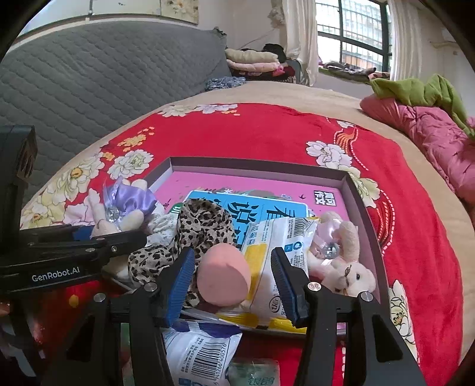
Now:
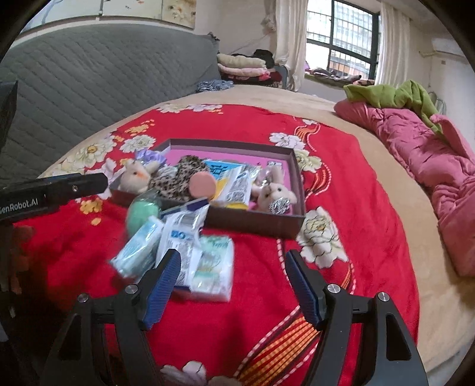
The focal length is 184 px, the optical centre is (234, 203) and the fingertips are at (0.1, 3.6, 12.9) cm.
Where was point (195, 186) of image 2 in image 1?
[211, 285]
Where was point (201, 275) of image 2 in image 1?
out of view
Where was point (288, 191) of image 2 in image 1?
[368, 274]
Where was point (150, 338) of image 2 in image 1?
out of view
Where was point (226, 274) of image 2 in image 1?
out of view
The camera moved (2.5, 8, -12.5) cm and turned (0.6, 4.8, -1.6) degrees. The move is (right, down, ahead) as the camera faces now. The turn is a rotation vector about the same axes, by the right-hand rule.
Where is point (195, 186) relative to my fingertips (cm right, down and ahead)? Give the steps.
Same point in image 1: (211, 285)
Lens distortion: small
With the camera's turn undone = (211, 285) rotated by (-0.6, -4.8, 1.6) degrees = (193, 288)
Parallax in y = 288 - 186 = 102 px
Pixels from centre = 288 - 203 = 85 px
Depth = (focal length * move down - pixels from centre * move ahead) / parallax = (184 * 8 - 85 * (-12.5)) / 102 = (1472 - (-1062.5)) / 102 = 2534.5 / 102 = 24.8 cm
Right of the camera = (x - centre x) * depth / focal length = (195 - 234) * 24.8 / 184 = -5.3 cm
Down from the camera = (y - centre y) * depth / focal length = (186 - 203) * 24.8 / 184 = -2.3 cm
Offset = (right, down, depth) - fingertips = (-5.3, -2.3, 24.8) - (0.1, 3.6, 12.9) = (-5.4, -5.9, 11.9) cm
If I closed now, would that point be between the fingertips? no
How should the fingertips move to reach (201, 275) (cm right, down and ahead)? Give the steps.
Same point in image 1: out of view, so can't triangulate
Depth ≈ 17.5 cm
Right of the camera ≈ -3.3 cm
Down from the camera ≈ 7.3 cm
Offset = (right, down, depth) - fingertips = (-3.3, 7.3, 17.5) - (0.1, 3.6, 12.9) = (-3.4, 3.7, 4.6) cm
If I closed now, would that point be between the fingertips? no
